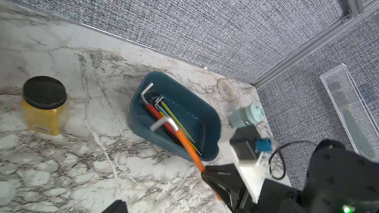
Query: Whether the yellow jar located at column 44, row 111 is to the gripper's right. Reply YES or NO.
Result: NO.
Query: What distance along the pointing axis separates the jaws from the yellow jar located at column 44, row 111?
Result: Roughly 13.3 cm.
